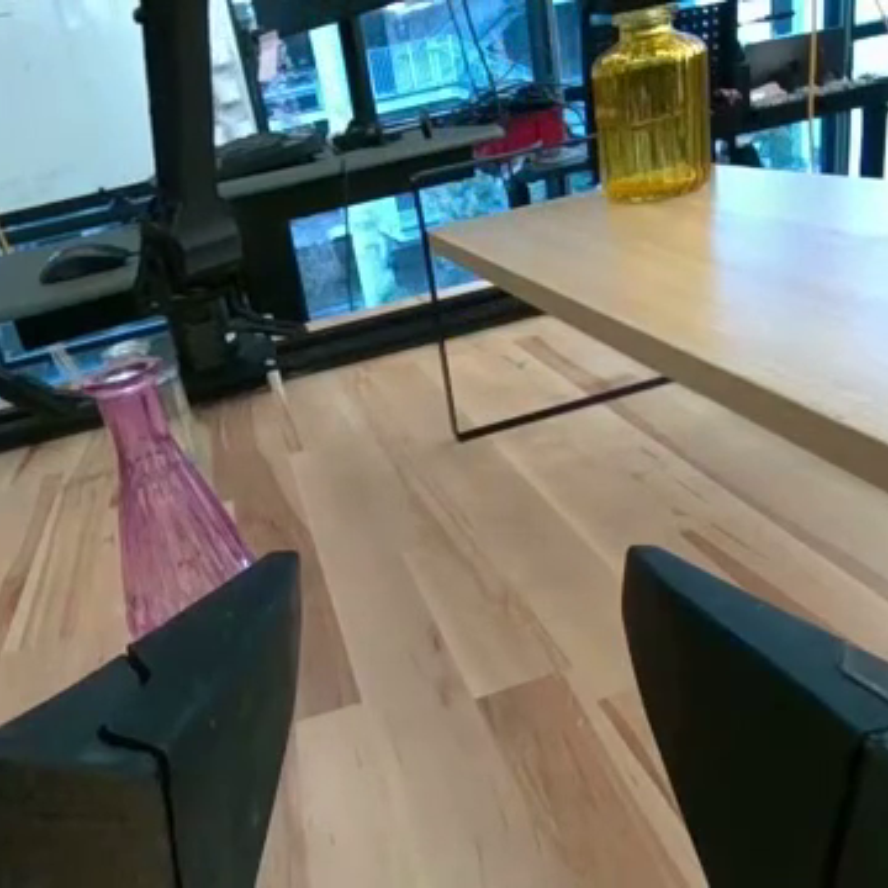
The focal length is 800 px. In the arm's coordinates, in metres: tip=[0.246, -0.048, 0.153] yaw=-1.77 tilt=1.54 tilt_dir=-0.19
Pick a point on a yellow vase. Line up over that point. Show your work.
Yellow vase: at (652, 70)
Spot straight below the gripper: below the picture
Offset right in the picture ≈ 0.140 m
Offset up in the picture ≈ 0.369 m
Picture right, in the arm's axes = (cos(yaw), sin(yaw)) = (cos(-1.77), sin(-1.77)) = (-0.198, -0.980)
Picture up, in the arm's axes = (-sin(yaw), cos(yaw)) = (0.980, -0.198)
Move = offset right · picture right + offset up · picture up = 0.140 · (-0.198, -0.980) + 0.369 · (0.980, -0.198) = (0.334, -0.210) m
Goal = tip + move = (0.246, -0.048) + (0.334, -0.210) = (0.580, -0.258) m
Distance to move = √(0.334² + (-0.210)²) = 0.395 m
Lined up to begin with (within 0.02 m)? 0.395 ≥ 0.02, so no
